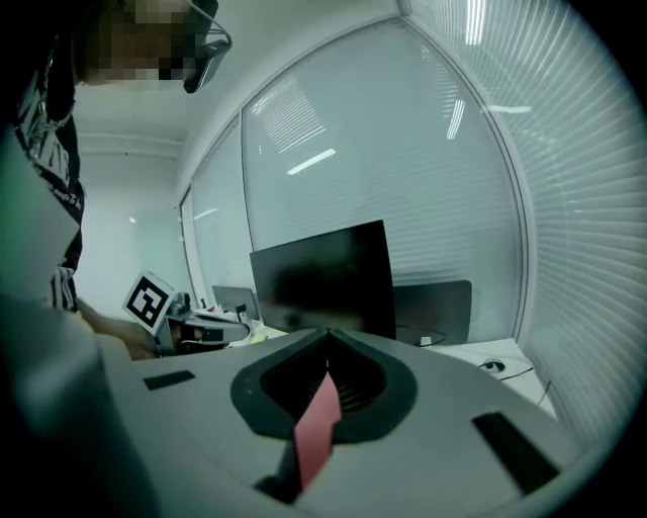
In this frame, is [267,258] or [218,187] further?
[218,187]

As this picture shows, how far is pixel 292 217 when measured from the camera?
71.4cm

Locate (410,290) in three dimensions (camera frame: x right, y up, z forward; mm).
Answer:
(275, -112, 450)

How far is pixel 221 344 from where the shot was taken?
20.5cm

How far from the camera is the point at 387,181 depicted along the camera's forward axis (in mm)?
476

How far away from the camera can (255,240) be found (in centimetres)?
89.7

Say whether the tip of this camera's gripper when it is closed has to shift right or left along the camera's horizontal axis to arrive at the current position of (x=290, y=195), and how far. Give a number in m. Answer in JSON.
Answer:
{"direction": "left", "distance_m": 0.163}

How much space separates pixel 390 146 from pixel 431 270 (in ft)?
1.48

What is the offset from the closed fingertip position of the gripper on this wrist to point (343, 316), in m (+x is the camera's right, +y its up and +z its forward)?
(0.059, -0.124, 0.325)

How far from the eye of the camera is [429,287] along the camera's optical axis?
41.8 cm

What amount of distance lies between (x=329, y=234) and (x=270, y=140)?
0.75m

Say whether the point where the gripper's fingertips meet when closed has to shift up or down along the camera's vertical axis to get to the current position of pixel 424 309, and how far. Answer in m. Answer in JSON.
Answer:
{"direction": "down", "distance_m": 0.119}

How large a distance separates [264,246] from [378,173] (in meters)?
0.70

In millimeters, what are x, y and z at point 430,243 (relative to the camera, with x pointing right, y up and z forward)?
(338, 42, 438)

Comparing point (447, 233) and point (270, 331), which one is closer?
point (447, 233)

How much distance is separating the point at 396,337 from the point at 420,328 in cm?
9.4

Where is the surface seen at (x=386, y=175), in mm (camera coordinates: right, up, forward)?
(211, 281, 474)

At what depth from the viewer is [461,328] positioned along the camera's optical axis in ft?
1.22

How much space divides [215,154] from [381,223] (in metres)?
1.64

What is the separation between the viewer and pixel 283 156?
690mm

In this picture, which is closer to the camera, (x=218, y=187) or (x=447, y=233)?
(x=447, y=233)

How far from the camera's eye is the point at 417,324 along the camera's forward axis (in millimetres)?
450

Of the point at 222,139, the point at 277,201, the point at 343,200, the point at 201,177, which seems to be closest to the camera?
the point at 343,200

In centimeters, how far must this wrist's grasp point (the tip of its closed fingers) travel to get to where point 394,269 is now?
47.9

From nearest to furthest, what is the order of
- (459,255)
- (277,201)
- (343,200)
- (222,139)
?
(459,255) < (343,200) < (277,201) < (222,139)

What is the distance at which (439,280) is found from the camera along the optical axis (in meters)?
0.44

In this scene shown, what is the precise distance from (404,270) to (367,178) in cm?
35.5
